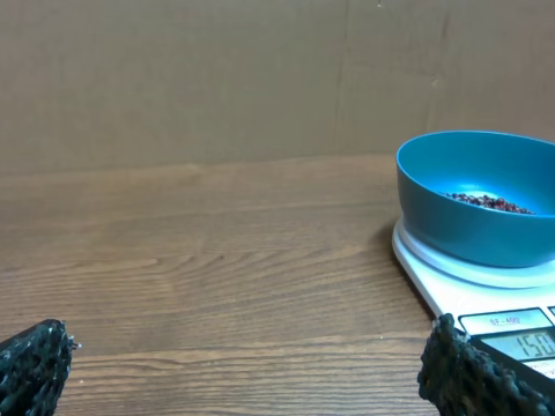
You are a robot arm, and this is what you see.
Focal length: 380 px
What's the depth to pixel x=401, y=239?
~37.3 centimetres
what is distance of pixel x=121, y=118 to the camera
~56.1 centimetres
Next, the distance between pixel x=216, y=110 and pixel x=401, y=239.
~34.3 centimetres
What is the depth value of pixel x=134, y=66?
~52.5 centimetres
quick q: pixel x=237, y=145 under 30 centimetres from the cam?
No
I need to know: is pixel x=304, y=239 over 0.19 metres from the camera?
Yes
